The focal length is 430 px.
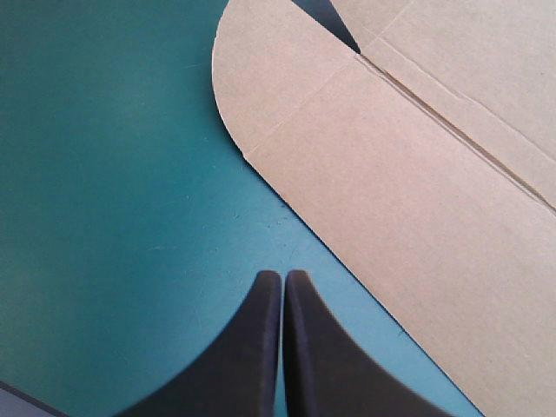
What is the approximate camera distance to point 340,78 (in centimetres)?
29.4

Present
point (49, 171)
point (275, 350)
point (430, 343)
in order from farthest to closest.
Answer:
point (49, 171) → point (430, 343) → point (275, 350)

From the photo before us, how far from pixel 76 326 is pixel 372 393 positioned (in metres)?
0.21

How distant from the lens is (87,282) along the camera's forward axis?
0.787 ft

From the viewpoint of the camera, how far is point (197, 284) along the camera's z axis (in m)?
0.24

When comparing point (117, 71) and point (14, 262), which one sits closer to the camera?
point (14, 262)

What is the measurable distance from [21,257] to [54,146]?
0.07 m

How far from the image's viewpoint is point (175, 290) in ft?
0.78

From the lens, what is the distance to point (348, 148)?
27.5 centimetres

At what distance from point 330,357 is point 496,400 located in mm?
179

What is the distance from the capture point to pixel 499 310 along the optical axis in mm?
227

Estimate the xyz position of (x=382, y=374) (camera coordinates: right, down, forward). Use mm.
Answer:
(18, 31, 72)

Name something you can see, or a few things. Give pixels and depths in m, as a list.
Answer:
- box [408, 192]: 0.258 m

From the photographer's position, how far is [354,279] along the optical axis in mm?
237

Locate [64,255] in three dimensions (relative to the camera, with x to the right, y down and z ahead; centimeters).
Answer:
(-12.1, 3.9, 24.7)

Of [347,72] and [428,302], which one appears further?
[347,72]

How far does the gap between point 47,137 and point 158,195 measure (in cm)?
8.9

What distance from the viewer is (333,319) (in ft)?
0.30
